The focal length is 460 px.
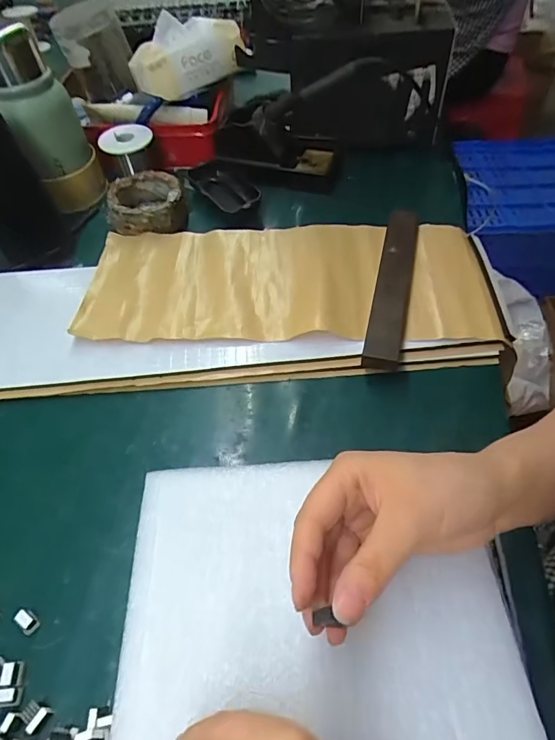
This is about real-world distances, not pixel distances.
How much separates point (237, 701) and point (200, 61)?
65.8 centimetres

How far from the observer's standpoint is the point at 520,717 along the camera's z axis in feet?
0.734

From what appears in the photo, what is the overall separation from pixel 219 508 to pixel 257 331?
0.179 meters

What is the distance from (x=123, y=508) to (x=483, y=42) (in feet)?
4.500

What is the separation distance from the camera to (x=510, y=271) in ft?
3.521

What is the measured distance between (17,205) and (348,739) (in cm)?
54.0

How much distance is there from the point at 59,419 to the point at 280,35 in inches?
19.68

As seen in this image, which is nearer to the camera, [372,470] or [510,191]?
[372,470]

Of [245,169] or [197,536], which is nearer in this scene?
[197,536]

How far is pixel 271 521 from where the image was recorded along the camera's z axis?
28.8cm

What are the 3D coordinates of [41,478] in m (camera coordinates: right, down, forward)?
(-0.183, 0.084, 0.358)

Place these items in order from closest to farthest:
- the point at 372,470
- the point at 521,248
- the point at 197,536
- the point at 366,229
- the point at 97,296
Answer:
the point at 372,470, the point at 197,536, the point at 97,296, the point at 366,229, the point at 521,248

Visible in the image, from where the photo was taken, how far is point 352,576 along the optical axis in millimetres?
212

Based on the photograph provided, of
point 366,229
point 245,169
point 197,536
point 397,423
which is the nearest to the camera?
point 197,536

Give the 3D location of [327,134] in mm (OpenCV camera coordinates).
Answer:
(62, -290, 569)

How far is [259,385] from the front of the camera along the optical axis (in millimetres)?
406

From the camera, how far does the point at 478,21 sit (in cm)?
111.0

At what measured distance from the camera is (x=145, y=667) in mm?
246

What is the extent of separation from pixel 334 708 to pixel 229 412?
0.219 meters

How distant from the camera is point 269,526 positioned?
0.936 feet

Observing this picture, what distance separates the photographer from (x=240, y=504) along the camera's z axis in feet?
0.975

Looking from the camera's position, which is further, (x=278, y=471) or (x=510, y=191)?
(x=510, y=191)

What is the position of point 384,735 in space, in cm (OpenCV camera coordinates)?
(5.2, 17.7, 22.4)
